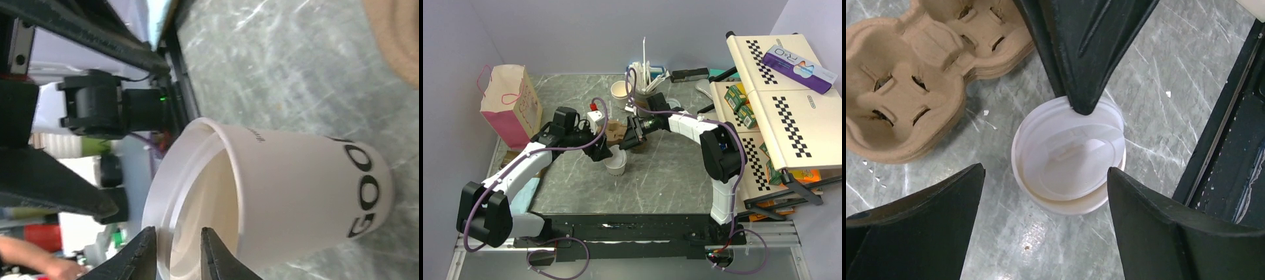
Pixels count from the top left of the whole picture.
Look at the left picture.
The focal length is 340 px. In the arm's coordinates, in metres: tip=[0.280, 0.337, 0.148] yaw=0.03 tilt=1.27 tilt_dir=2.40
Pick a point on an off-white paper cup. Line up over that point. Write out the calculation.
Off-white paper cup: pixel (306, 203)
Where the gripper would land: (374, 212)
Error right in the image: about 0.014 m (measured in the arm's xy plane; from this camera angle, the point appears left of the landing spot)
Error up in the image: about 0.013 m
Image right, in the arm's axes = (cos(yaw), sin(yaw)) = (cos(0.03), sin(0.03)) = (1.000, 0.030)
Image up, in the arm's axes = (-sin(yaw), cos(yaw)) = (-0.030, 1.000)
Move = error right * image right + error up * image up = 0.014 * (1.000, 0.030) + 0.013 * (-0.030, 1.000) = (0.014, 0.013) m
Target = tip + move = (0.280, 0.337) + (0.014, 0.013) = (0.294, 0.350) m
Distance to move = sqrt(0.014^2 + 0.013^2) = 0.019 m
Lined up to begin with (within 0.02 m)? 0.019 < 0.02, so yes
